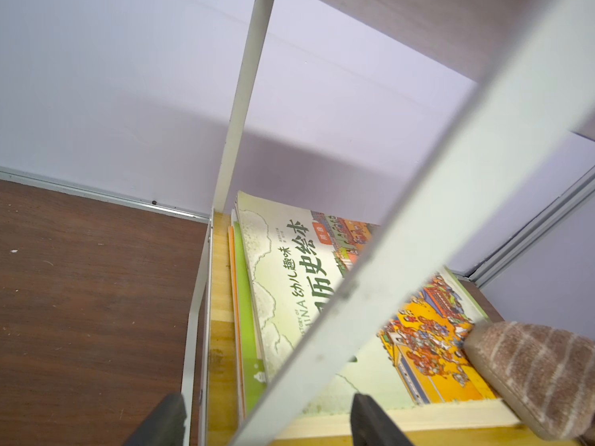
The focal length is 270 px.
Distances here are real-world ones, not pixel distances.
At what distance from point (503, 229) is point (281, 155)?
579 millimetres

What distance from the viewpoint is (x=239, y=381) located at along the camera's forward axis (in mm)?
137

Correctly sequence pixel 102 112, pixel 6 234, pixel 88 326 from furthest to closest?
1. pixel 102 112
2. pixel 6 234
3. pixel 88 326

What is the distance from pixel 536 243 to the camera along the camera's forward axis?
687 millimetres

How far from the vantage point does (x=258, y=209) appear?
0.25 metres

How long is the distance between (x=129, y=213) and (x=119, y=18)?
25.5 centimetres

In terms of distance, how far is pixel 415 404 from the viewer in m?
0.17

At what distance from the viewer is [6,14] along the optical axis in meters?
0.30

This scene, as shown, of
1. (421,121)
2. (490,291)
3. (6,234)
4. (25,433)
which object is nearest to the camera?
(25,433)

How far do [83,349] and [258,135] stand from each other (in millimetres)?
367

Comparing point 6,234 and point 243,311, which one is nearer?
point 243,311

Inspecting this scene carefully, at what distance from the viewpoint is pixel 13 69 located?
1.081ft

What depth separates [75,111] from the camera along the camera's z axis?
0.37 meters

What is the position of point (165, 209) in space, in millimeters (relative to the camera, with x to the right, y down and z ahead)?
(-246, -22, 470)

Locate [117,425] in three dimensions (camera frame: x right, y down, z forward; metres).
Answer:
(-0.167, 0.175, 0.219)

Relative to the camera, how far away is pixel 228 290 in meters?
0.18

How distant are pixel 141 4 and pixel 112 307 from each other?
36.0 centimetres

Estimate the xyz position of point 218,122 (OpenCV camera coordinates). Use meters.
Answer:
(-0.130, -0.151, 0.428)

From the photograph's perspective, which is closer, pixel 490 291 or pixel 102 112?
pixel 102 112

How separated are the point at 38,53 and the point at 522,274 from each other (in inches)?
39.06

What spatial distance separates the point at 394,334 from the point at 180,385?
8.77 inches

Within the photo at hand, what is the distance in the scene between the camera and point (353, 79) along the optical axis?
1.442 ft

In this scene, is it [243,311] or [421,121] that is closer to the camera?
[243,311]
